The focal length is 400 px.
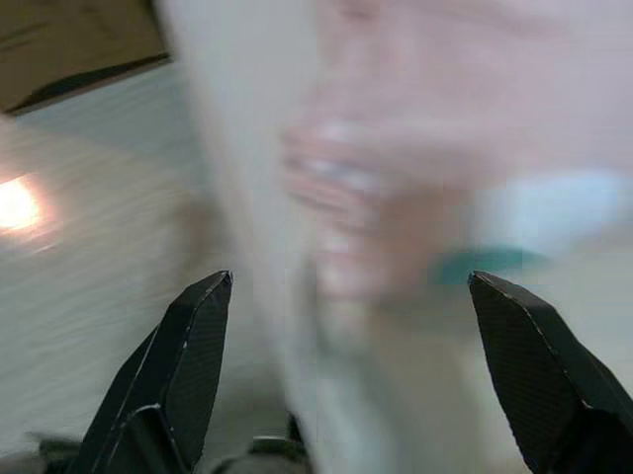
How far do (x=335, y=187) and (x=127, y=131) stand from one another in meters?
0.82

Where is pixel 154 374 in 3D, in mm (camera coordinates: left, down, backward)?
(28, 25, -70)

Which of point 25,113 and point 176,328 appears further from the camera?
point 25,113

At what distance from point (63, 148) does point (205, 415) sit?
99.9 cm

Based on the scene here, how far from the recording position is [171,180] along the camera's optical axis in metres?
0.86

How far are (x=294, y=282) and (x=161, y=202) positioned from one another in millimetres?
699

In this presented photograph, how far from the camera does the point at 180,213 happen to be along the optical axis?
0.85 m

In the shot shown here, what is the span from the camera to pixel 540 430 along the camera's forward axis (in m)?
0.08

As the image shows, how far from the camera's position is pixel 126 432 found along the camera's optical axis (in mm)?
63

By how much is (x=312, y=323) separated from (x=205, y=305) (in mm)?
146

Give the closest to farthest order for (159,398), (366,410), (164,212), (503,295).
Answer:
1. (159,398)
2. (503,295)
3. (366,410)
4. (164,212)

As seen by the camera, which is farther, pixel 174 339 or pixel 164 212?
pixel 164 212

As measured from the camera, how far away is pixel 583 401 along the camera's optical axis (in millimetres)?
65

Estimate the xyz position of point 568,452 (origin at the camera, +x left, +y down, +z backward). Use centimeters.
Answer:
(-4.4, 3.9, -7.0)

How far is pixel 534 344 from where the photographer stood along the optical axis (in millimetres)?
79

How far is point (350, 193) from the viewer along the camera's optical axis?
0.21 m

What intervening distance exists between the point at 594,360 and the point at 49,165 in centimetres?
105.4

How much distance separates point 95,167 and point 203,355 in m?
0.94

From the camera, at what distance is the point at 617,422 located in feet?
0.20

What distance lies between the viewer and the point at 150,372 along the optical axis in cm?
7.1

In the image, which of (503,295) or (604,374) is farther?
(503,295)

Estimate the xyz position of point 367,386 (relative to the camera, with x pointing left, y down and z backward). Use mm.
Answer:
(-27, 79, -204)

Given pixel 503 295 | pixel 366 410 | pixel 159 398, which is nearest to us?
pixel 159 398
